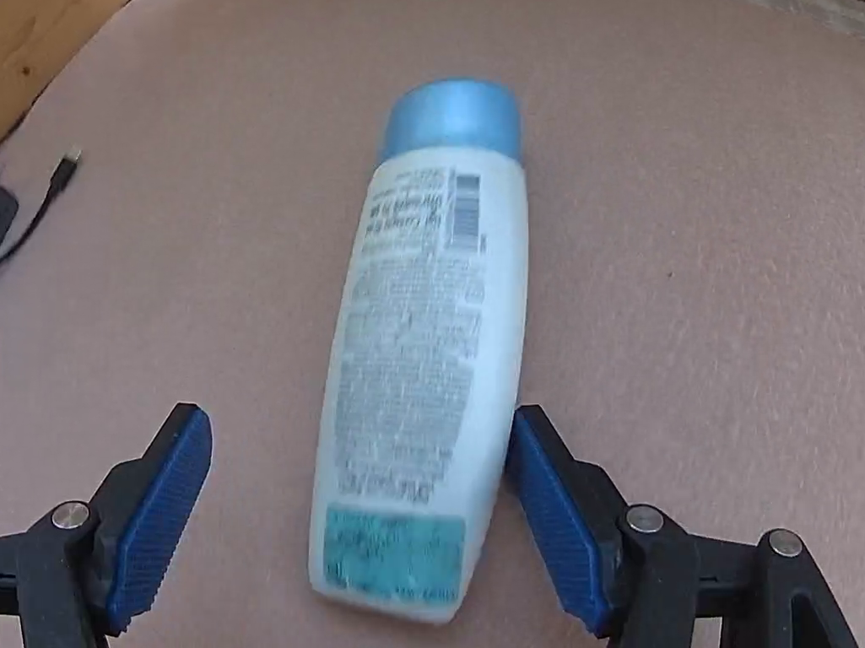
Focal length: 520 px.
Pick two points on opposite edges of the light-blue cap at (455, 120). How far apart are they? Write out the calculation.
Actual size ≈ 3.7 cm
Endpoints: (387, 120), (520, 120)
Size in pixels = 520 - 387 = 133 px
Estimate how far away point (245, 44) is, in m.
0.254
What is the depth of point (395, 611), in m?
0.095
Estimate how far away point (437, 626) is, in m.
0.101
